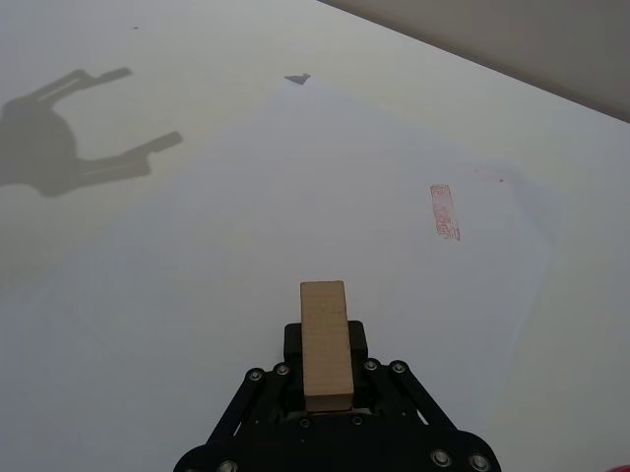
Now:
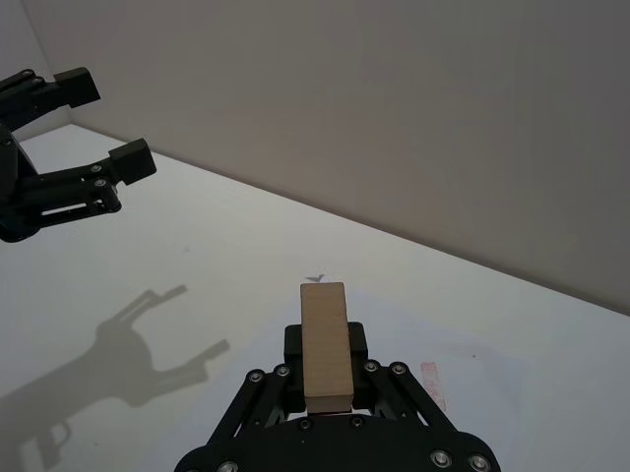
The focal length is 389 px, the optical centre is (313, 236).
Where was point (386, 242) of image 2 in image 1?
[397, 44]
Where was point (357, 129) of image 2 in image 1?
out of view
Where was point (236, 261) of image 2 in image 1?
[200, 46]
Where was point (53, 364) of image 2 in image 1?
out of view
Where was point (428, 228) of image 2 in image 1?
[456, 28]
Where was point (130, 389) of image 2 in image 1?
[46, 177]
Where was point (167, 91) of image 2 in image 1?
out of view
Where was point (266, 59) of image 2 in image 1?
out of view
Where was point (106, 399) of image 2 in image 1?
[13, 185]
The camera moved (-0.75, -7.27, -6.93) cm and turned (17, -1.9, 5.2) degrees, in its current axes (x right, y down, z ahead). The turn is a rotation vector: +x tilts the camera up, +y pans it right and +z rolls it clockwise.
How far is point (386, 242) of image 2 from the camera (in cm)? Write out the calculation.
Same point in image 1: (397, 44)
Lens distortion: small
Corrected for the turn = (397, 44) rotated by (-17, 1.9, -5.2) degrees = (391, 165)
Parallax in y = 165 − 242 = -77 px
Pixels from centre = 165 − 236 = -71 px
Depth = (focal length × move down − pixels from centre × move ahead) / parallax = (389 × (-7.27) − (-71) × (-6.93)) / (-77) = (-2828.03 − 492.03) / (-77) = -3320.06 / (-77) = 43.1 cm
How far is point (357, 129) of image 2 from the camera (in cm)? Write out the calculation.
Same point in image 1: out of view, so can't triangulate
Depth by eye ≈ 39.1 cm
